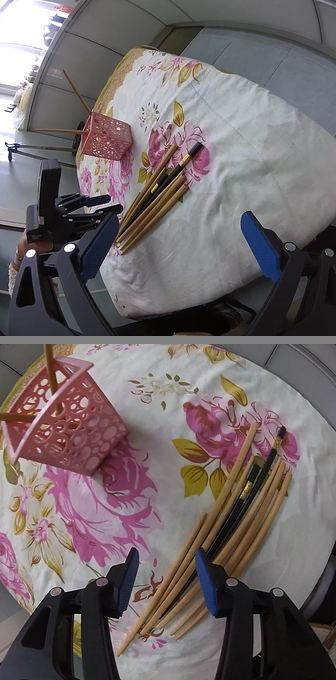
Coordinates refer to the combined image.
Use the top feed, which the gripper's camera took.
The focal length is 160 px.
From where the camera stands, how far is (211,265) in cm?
16.3

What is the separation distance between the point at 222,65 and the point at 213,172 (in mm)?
632

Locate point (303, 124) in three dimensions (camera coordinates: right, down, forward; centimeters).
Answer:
(13.4, -4.4, 11.1)

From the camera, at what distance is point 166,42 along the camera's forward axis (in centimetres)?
94.9

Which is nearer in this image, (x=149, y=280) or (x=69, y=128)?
(x=149, y=280)

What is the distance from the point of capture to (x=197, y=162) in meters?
0.207

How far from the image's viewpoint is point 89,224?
0.198 metres

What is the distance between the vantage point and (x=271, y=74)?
412 mm

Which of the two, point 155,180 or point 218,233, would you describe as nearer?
point 218,233

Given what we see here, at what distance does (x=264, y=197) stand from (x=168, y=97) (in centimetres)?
23.5

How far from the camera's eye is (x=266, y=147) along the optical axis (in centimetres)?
14.0

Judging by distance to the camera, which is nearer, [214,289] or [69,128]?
[214,289]

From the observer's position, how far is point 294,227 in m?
0.106

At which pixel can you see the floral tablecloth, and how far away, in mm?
[260, 155], 143 mm

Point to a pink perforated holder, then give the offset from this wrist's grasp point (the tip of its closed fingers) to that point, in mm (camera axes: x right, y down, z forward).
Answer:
[107, 140], offset (-136, -96, 179)

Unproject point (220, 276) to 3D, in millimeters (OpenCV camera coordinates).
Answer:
(60, 129, 149)

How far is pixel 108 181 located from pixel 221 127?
333 mm

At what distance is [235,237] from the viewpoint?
5.91 inches

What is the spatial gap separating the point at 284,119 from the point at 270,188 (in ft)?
0.243
